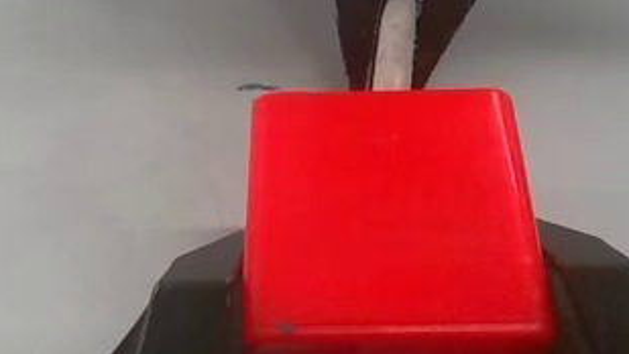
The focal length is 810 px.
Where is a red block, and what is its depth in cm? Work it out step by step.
Position in the image: (395, 273)
Opposite edges: (245, 261), (542, 261)
Size in pixels = 542 - 245 = 297 px
True size: about 2.8 cm
Distance = focal length * true size / size in pixels = 810 * 2.8 / 297 = 7.6 cm
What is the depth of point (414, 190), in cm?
8.1
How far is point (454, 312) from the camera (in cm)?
7.3
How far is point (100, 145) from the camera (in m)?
0.116
